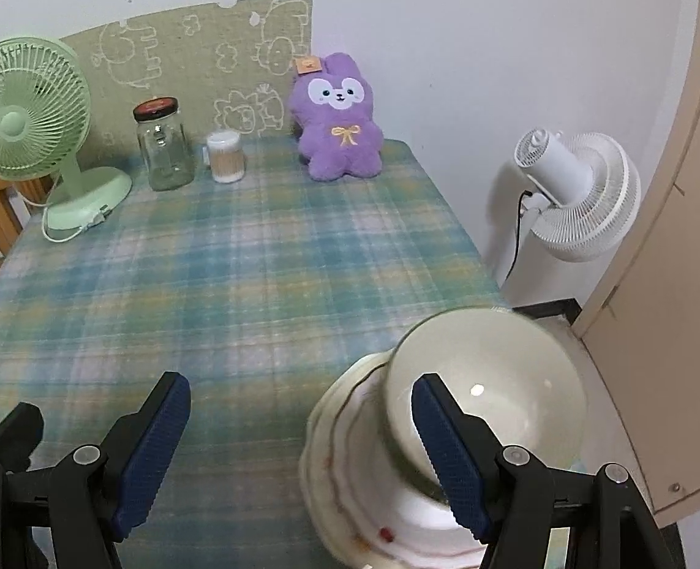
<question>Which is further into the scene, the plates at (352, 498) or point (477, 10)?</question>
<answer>point (477, 10)</answer>
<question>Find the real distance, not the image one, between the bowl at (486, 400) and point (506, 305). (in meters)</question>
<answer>approx. 0.207 m</answer>
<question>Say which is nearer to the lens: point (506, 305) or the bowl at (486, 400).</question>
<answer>the bowl at (486, 400)</answer>
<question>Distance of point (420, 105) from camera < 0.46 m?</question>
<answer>no</answer>
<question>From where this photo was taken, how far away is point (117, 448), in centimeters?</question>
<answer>approx. 6.9 cm</answer>
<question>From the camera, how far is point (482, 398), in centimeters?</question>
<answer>approx. 24.3 cm</answer>
